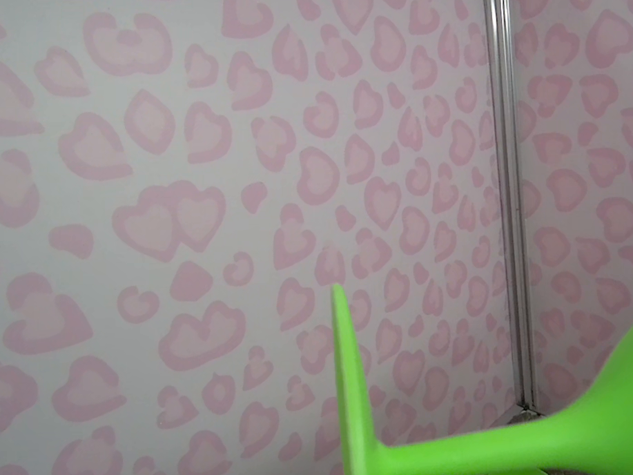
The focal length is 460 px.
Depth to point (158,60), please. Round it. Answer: 53 centimetres
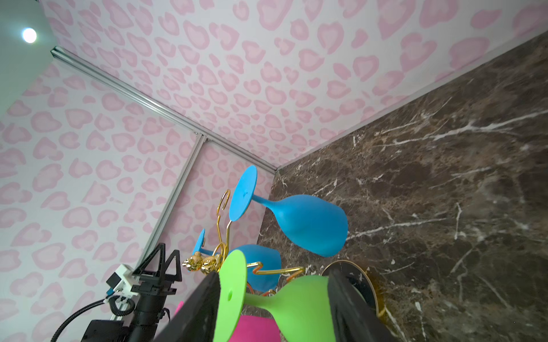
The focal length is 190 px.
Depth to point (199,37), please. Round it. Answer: 52 centimetres
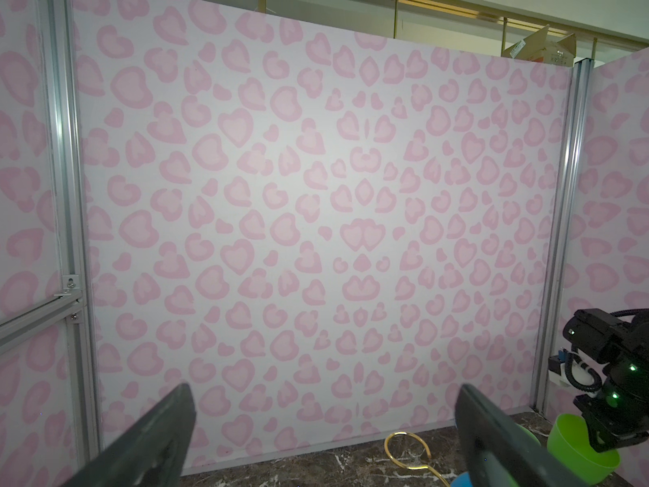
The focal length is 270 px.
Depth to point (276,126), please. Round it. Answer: 61 centimetres
